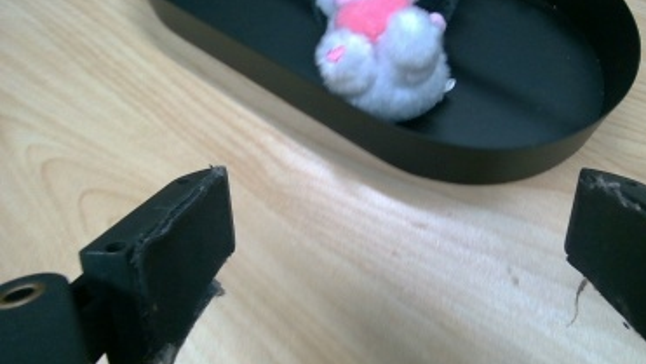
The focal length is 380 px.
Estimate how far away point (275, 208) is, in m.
0.164
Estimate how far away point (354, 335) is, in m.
0.137
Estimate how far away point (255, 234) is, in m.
0.158
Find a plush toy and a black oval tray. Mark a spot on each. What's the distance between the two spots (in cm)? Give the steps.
Plush toy: at (385, 0), depth ≈ 15.5 cm
Black oval tray: at (544, 44), depth ≈ 21.1 cm
Offset in the image plane ≈ 9.1 cm
Depth offset = 21.1 − 15.5 = 5.6 cm
Total distance = √(offset in the image plane² + depth offset²) = √(9.1² + 5.6²) = 10.7 cm
